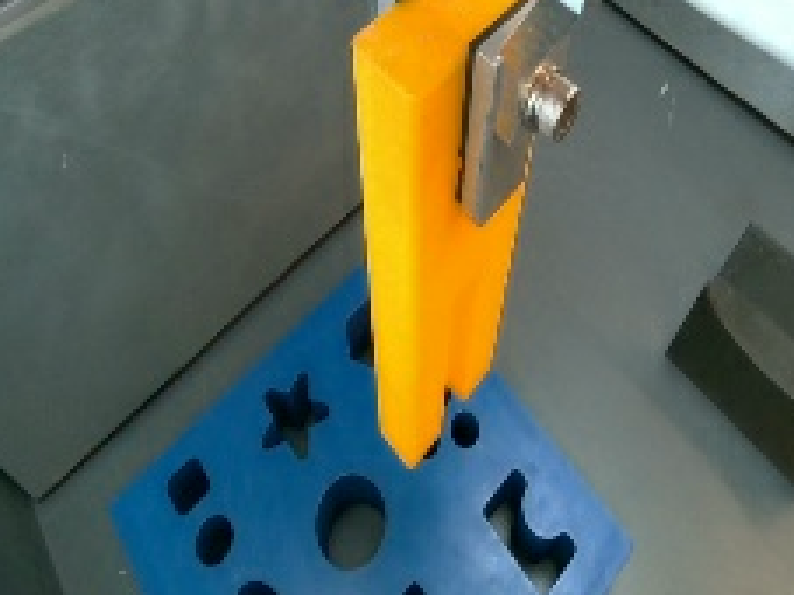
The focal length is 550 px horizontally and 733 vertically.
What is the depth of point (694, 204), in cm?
49.2
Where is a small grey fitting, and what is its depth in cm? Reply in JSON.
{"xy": [550, 103], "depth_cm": 11.4}
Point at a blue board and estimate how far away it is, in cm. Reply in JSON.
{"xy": [190, 530], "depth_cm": 33.0}
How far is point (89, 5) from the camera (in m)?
0.373
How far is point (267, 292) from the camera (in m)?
0.461
